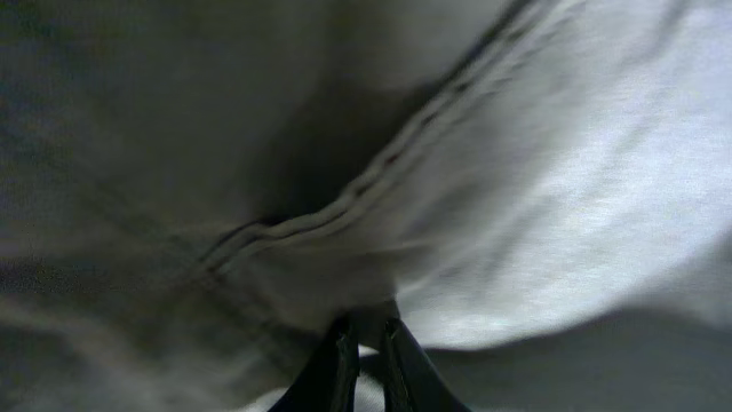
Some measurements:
Prompt: by how far is the grey cloth at (527, 216) above or below the gripper axis in the wrist cam image
In millimeters, please. Reply in plain English.
Response: In the end effector frame, the vertical misalignment between the approach axis and the grey cloth at (527, 216) is 25 millimetres up.

Prompt: How far ahead of the fingertips is the grey cloth at (527, 216), measured along the gripper's pointing direction? In millimeters, please. Reply in plain English.
Response: The along-axis distance from the fingertips to the grey cloth at (527, 216) works out to 19 millimetres.

Prompt: How far is the grey cloth at (527, 216) displaced sideways from the gripper fingers? In millimeters, please. Reply in plain English.
Response: The side-to-side move that centers the gripper on the grey cloth at (527, 216) is 44 millimetres right.

